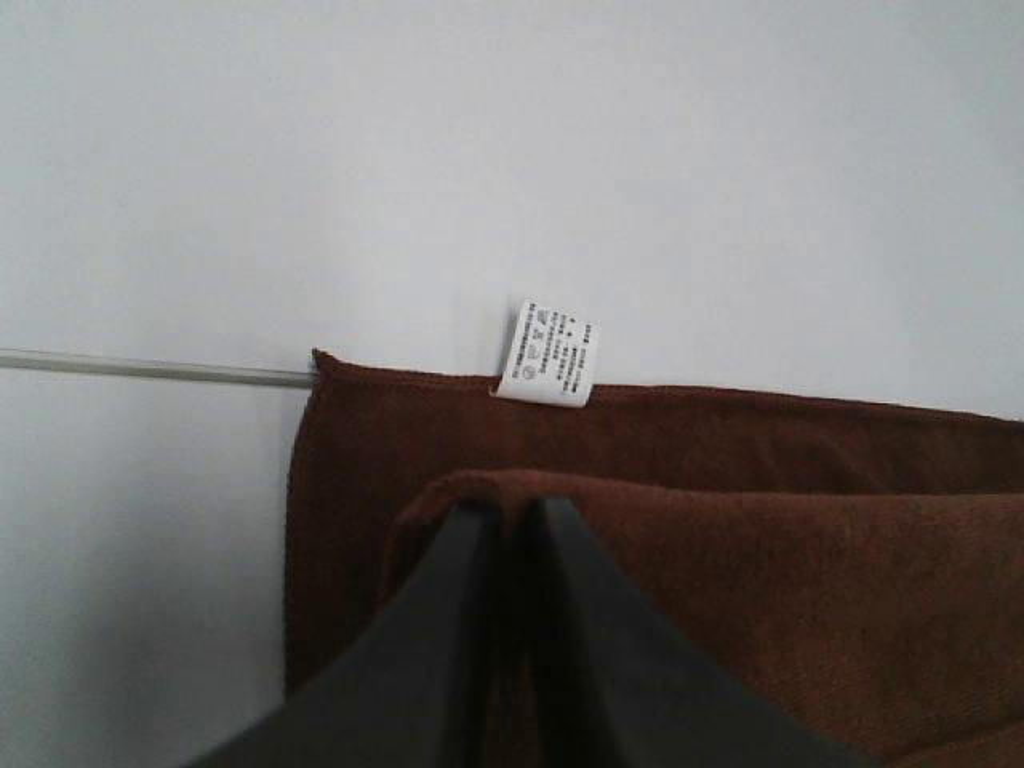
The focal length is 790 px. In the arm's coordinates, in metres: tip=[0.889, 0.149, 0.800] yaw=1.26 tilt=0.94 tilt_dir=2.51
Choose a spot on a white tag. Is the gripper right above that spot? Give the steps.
White tag: at (548, 354)
Where the gripper would land: (508, 556)
Gap right in the image ≈ 0.041 m
Gap up in the image ≈ 0.077 m
Image right, in the arm's axes = (cos(yaw), sin(yaw)) = (cos(1.26), sin(1.26)) = (0.306, 0.952)
Image up, in the arm's axes = (-sin(yaw), cos(yaw)) = (-0.952, 0.306)
Move = gap right * image right + gap up * image up = 0.041 * (0.306, 0.952) + 0.077 * (-0.952, 0.306) = (-0.061, 0.063) m
Target = tip + move = (0.889, 0.149) + (-0.061, 0.063) = (0.828, 0.212) m
Distance to move = sqrt((-0.061)^2 + 0.063^2) = 0.088 m
Lined up (within 0.02 m)? 0.088 >= 0.02, so no
